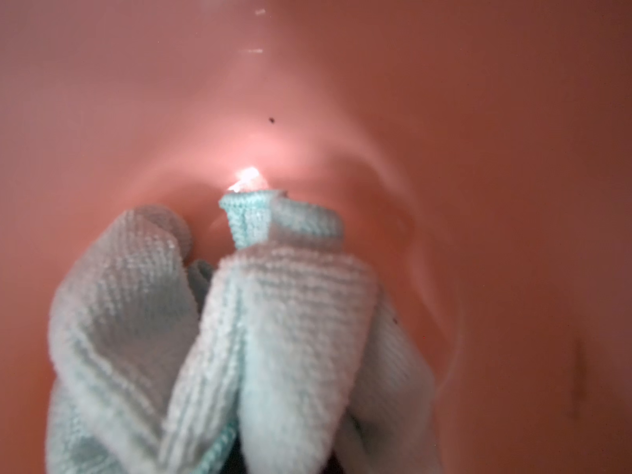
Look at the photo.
Pixel (227,448) is how far from the cloth at (211,336)? Give it in inches. No need to be exact. Answer in JSON. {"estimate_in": 1}
Tell me how far into the scene pixel (279,128) sits, measured from the camera. Give it in inches. No need to be exact. Answer in JSON. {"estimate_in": 3}
Camera distance of pixel (251,136)? Give it in inches. No need to be exact. Answer in JSON. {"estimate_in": 4}
